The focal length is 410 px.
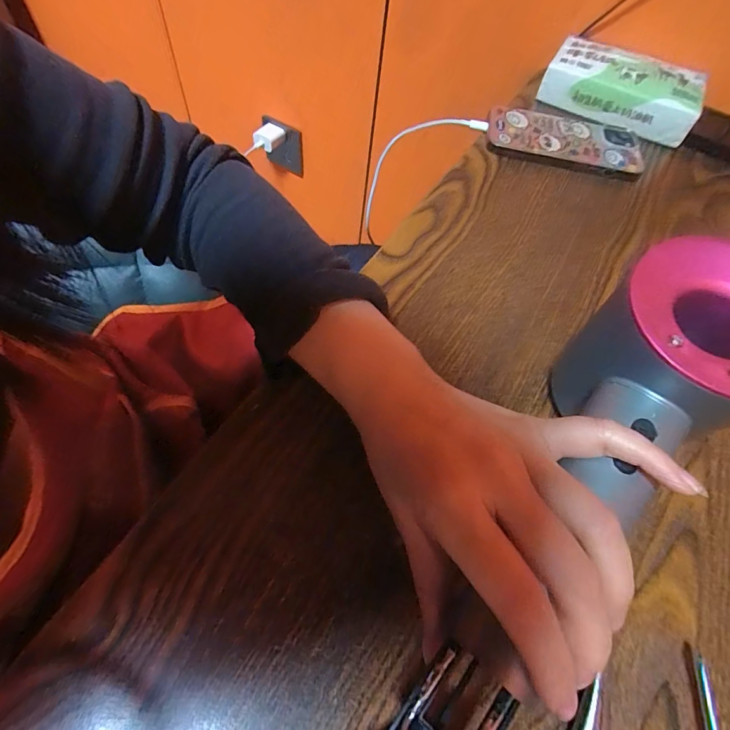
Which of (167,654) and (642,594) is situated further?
(642,594)

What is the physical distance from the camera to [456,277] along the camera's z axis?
0.966ft

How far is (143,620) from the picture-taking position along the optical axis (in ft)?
0.586

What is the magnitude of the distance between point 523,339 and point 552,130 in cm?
23.3

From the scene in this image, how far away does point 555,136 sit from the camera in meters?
0.373

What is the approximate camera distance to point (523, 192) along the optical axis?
0.343 m

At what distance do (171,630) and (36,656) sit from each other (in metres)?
0.053

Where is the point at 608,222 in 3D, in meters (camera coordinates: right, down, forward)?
(0.198, -0.116, 0.333)

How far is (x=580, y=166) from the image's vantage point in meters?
0.362

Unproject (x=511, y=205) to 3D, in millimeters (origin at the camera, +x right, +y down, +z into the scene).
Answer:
(120, -131, 336)

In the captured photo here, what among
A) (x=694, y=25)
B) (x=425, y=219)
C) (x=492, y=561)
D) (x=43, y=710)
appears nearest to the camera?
(x=492, y=561)

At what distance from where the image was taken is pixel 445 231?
0.314 m

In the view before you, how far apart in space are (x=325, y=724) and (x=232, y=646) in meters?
0.049

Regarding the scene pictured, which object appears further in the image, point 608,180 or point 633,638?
point 608,180

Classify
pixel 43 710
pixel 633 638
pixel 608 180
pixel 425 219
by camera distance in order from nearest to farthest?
pixel 43 710 < pixel 633 638 < pixel 425 219 < pixel 608 180

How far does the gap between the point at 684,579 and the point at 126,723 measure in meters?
0.260

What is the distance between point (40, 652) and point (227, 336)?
26.7 centimetres

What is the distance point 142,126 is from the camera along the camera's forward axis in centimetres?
23.1

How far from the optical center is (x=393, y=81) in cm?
59.2

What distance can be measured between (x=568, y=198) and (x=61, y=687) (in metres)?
0.442

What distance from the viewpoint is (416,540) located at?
0.561 ft

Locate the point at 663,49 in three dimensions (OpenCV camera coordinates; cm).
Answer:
(31.8, -33.6, 43.7)

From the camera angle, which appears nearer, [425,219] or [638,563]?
[638,563]
